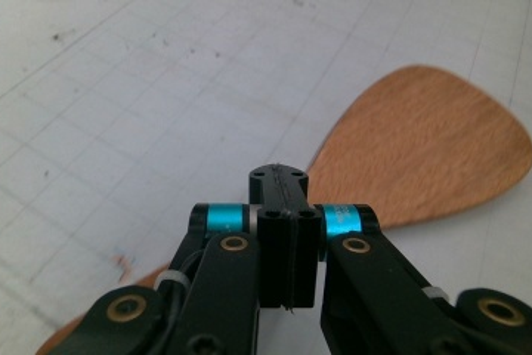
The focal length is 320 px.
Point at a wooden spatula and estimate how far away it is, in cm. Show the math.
Location: (427, 150)
Opposite edges: (345, 113), (479, 202)
Size in pixels = sqrt((479 - 345)**2 + (202 - 113)**2) = 161 px
True size ~ 7.0 cm
Depth = focal length * true size / size in pixels = 320 * 7.0 / 161 = 13.9 cm
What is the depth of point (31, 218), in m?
0.125
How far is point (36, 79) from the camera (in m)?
0.160
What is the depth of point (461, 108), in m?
0.164
